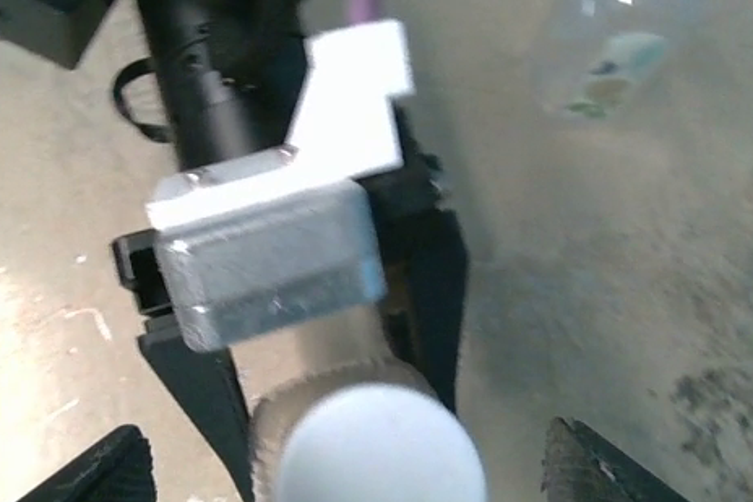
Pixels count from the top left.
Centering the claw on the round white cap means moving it 0.2 in to the right and 0.7 in down.
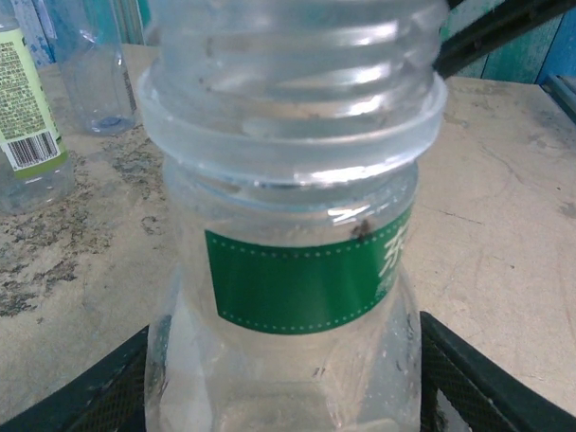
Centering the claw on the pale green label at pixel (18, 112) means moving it 6.7 in to the left and 0.8 in up.
